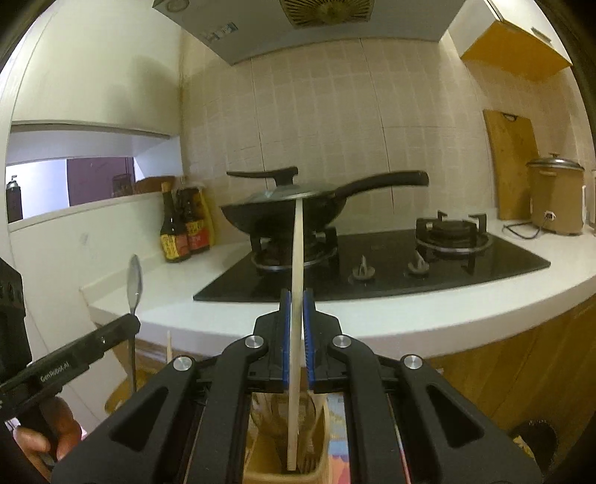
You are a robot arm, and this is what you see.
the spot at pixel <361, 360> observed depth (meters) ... 0.066
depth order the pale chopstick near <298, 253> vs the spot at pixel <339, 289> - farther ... spot at pixel <339, 289>
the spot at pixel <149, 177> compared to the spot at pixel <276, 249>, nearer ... spot at pixel <276, 249>
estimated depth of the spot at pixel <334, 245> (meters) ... 0.562
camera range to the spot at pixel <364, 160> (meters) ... 0.741
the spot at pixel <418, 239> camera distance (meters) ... 0.515
